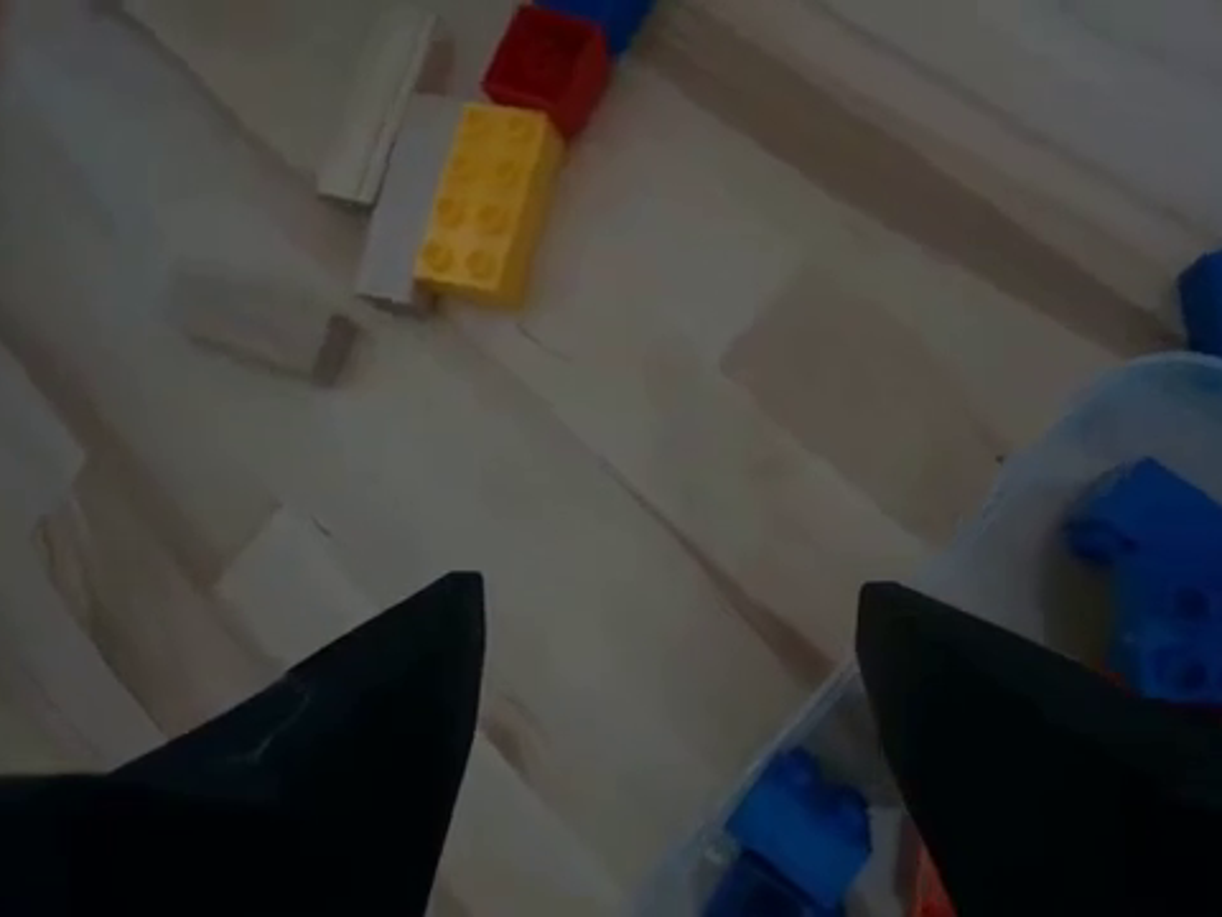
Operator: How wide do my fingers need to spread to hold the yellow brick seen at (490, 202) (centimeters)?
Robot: Looks like 3.6 centimeters.
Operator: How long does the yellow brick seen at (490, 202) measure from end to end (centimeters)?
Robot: I'd say 6.5 centimeters.
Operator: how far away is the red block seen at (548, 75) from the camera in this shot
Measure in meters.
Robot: That's 0.273 meters.
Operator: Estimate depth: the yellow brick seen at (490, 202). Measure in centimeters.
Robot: About 27.5 centimeters.
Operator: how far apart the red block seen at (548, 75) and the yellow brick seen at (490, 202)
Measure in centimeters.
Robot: Somewhere around 4.6 centimeters.
